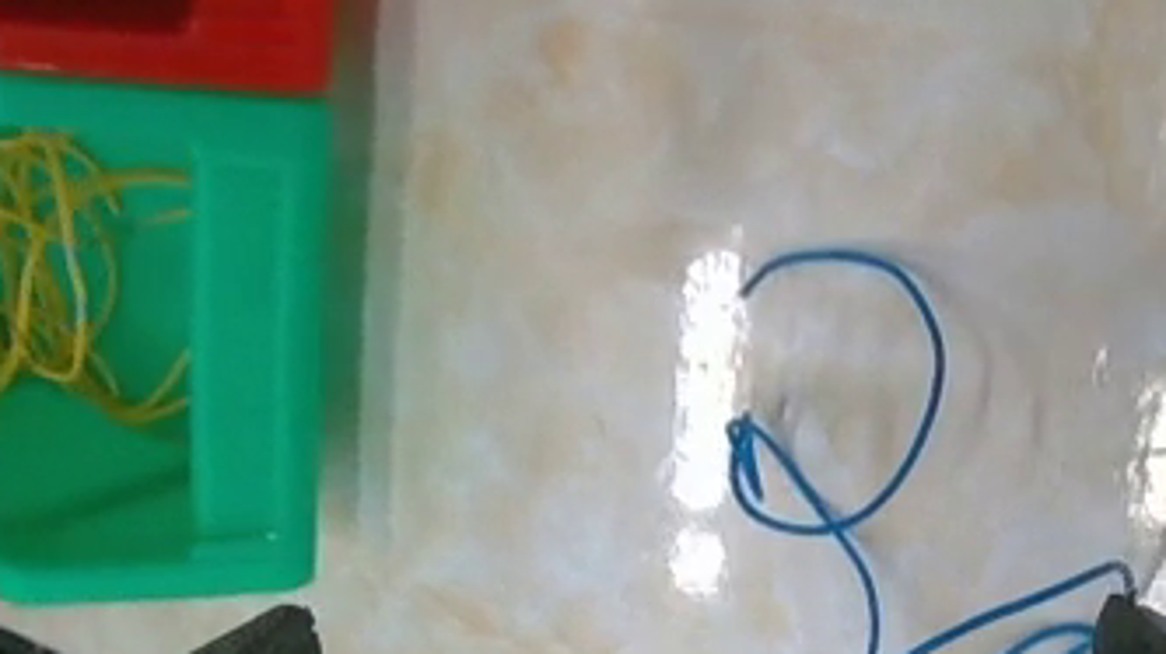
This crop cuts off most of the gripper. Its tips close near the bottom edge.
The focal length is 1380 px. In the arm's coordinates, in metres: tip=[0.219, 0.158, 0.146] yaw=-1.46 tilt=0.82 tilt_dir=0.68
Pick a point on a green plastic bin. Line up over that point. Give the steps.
Green plastic bin: at (50, 501)
Spot straight below the gripper: (1067, 426)
Offset right in the picture ≈ -0.239 m
Offset up in the picture ≈ -0.036 m
Picture right, in the arm's axes = (cos(yaw), sin(yaw)) = (cos(-1.46), sin(-1.46)) = (0.111, -0.994)
Picture up, in the arm's axes = (-sin(yaw), cos(yaw)) = (0.994, 0.111)
Move = offset right · picture right + offset up · picture up = -0.239 · (0.111, -0.994) + (-0.036) · (0.994, 0.111) = (-0.062, 0.234) m
New position = tip + move = (0.219, 0.158) + (-0.062, 0.234) = (0.157, 0.392) m
Distance to move = √((-0.062)² + 0.234²) = 0.242 m
Lined up already (within 0.02 m)? 0.242 ≥ 0.02, so no
